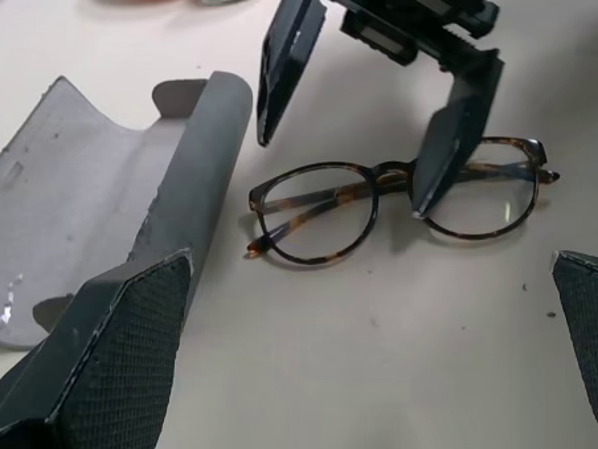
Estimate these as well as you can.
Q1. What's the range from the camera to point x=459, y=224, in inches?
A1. 8.5in

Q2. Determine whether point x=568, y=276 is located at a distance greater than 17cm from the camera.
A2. nope

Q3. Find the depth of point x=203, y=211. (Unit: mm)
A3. 240mm

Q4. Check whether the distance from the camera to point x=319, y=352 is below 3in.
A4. nope

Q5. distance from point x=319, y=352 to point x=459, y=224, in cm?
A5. 7.9cm

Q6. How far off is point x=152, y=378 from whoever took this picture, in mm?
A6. 82mm

